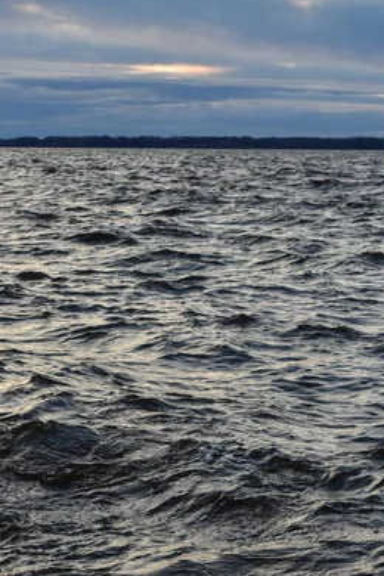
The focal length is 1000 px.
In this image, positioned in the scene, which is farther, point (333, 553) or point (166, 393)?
point (166, 393)

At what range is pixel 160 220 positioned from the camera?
111 feet

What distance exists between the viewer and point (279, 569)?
6762 mm

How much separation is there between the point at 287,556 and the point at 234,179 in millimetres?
60655

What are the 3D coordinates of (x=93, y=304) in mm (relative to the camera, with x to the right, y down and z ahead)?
(-1731, 300, 17658)

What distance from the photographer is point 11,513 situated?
7.73m

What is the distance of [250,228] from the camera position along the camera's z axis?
31659 mm

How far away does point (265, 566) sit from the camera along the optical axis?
6.83 m

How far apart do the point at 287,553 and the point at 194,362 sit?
624cm

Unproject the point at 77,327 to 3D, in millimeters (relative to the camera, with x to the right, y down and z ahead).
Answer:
(-1797, 615, 15715)

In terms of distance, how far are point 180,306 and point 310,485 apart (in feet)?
31.3

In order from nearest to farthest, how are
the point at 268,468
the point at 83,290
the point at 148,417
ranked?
1. the point at 268,468
2. the point at 148,417
3. the point at 83,290

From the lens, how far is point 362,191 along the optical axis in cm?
5322

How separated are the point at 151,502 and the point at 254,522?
0.91 metres

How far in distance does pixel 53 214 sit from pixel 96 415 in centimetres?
2660

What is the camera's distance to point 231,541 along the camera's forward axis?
24.0 feet

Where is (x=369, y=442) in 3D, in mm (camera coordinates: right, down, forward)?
(1727, 1497, 9646)

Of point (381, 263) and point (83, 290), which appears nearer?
point (83, 290)

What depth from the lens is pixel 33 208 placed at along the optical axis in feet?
130

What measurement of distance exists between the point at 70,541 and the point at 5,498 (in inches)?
44.7

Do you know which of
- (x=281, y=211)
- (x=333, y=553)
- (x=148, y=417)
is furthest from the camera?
(x=281, y=211)

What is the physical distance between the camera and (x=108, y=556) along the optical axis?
694 centimetres

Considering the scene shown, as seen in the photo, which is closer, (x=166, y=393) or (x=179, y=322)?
(x=166, y=393)
